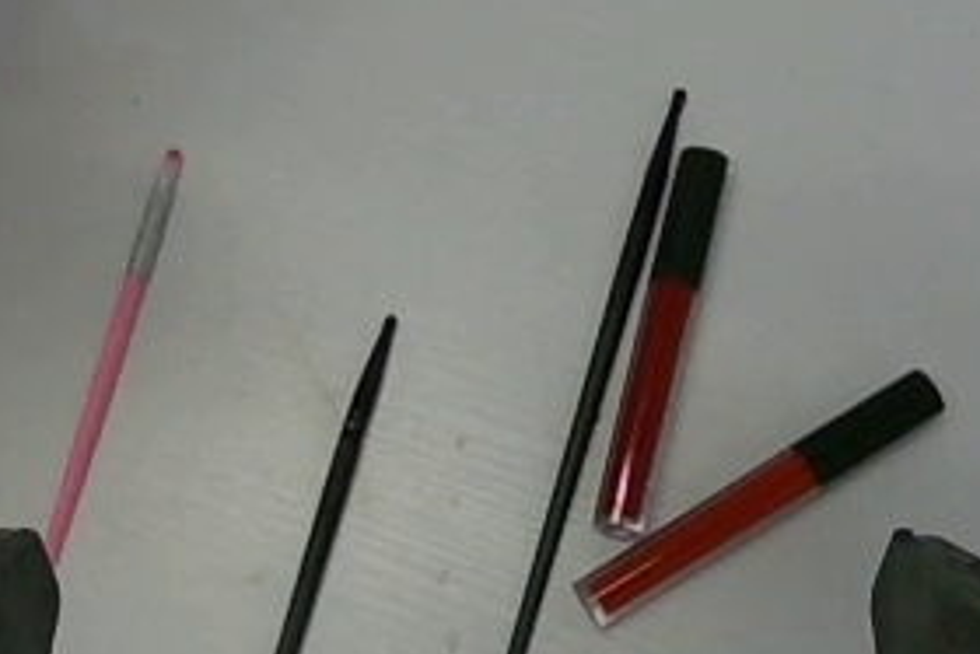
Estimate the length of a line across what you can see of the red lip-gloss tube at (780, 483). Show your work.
Actual size: about 10.1 cm
Edges: (585, 607), (931, 388)
Apparent size = sqrt((931 - 585)^2 + (607 - 388)^2) = 409 px
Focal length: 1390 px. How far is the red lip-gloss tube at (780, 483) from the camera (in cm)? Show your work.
Depth = focal length * actual size / apparent size = 1390 * 10.1 / 409 = 34.3 cm
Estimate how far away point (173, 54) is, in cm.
38.8
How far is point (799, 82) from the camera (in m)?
0.372
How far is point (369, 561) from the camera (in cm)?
35.0
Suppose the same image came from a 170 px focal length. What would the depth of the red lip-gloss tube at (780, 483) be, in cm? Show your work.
Depth = focal length * actual size / apparent size = 170 * 10.1 / 409 = 4.2 cm
